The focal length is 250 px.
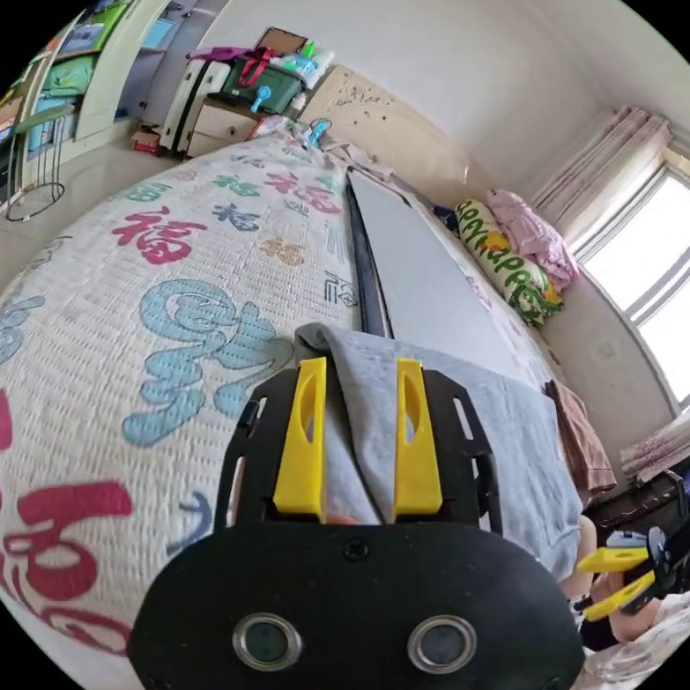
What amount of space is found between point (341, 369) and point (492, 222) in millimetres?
1780

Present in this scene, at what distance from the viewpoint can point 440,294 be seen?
513mm

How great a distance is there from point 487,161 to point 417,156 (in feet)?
2.197

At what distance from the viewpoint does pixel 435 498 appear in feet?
0.191

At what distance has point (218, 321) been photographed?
0.732 feet

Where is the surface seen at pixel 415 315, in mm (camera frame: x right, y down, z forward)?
(113, -48, 388)

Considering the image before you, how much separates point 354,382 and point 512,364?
0.505 metres

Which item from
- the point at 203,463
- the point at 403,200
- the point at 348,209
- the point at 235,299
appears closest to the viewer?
the point at 203,463

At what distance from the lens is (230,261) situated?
27.7cm

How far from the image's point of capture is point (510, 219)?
4.128 feet

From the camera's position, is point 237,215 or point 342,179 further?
point 342,179

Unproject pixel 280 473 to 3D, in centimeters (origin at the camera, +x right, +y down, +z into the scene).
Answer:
(-2.0, 3.8, 6.8)

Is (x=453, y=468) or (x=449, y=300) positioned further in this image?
(x=449, y=300)

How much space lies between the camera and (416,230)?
842 millimetres

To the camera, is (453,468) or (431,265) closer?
(453,468)

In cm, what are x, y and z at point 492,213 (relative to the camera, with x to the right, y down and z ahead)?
(105.1, -97.1, 146.2)

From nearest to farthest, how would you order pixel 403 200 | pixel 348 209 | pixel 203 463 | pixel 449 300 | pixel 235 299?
pixel 203 463, pixel 235 299, pixel 449 300, pixel 348 209, pixel 403 200

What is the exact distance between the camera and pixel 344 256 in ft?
1.383

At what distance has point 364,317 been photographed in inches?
13.02

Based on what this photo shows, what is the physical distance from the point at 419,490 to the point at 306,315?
24.9 cm

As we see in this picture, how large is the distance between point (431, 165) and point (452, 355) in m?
2.009

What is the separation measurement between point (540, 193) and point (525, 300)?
1.212 m

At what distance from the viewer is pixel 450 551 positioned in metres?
0.041
